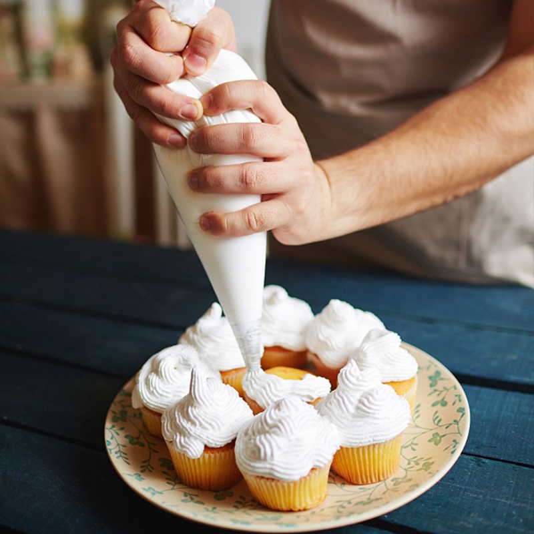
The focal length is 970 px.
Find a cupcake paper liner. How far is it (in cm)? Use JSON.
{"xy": [290, 490], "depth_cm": 61.4}
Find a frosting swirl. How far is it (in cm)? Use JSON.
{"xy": [286, 440], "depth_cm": 61.9}
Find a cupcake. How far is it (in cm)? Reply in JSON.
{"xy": [205, 432], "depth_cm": 65.2}
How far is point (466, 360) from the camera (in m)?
0.82
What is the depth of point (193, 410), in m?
0.66
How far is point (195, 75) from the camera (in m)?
0.65
